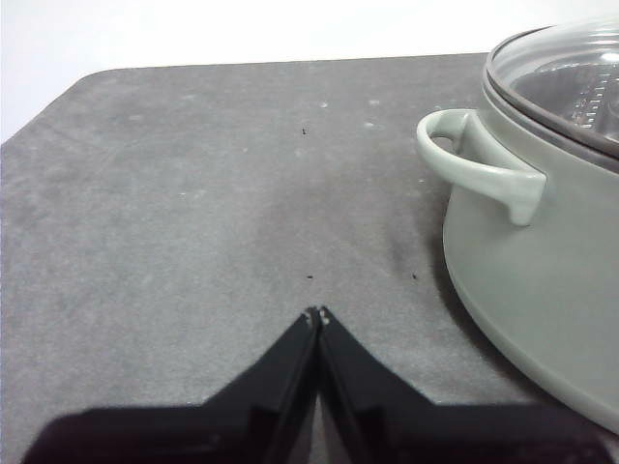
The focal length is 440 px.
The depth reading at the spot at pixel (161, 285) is 30.9 cm.
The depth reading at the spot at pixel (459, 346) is 25.8 cm.
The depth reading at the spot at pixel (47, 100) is 77.3 cm.
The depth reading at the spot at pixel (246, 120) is 54.4 cm.
